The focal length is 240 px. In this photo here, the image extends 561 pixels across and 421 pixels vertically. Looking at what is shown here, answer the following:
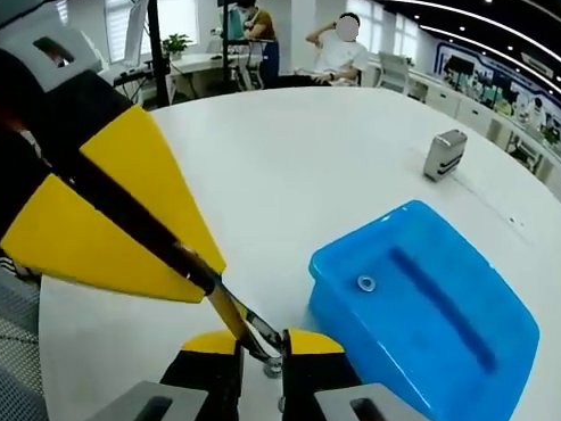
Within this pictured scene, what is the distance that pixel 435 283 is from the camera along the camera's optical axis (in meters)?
0.166

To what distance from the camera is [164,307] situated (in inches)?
5.81

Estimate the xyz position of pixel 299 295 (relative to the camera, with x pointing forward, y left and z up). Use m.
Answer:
(0.168, -0.015, -0.062)

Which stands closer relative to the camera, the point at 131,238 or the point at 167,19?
the point at 131,238

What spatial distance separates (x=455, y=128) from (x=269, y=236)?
29.58 inches

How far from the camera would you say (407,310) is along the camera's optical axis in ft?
0.510

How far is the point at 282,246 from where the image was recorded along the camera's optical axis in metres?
0.202

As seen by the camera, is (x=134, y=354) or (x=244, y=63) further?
(x=244, y=63)

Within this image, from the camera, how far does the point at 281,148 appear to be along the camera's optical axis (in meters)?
0.341

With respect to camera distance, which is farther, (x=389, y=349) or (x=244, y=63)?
(x=244, y=63)

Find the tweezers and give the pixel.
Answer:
(237, 314)

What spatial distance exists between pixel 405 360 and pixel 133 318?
0.194 metres

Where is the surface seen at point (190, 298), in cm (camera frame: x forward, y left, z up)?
(5.0, 2.0, -2.0)

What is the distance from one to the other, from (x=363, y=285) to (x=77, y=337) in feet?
0.735

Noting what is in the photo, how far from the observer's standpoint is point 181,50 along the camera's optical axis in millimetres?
2122

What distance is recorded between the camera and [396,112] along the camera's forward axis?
1.935 ft

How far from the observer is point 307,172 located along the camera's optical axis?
29.5 cm

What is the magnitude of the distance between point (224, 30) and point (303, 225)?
1739mm
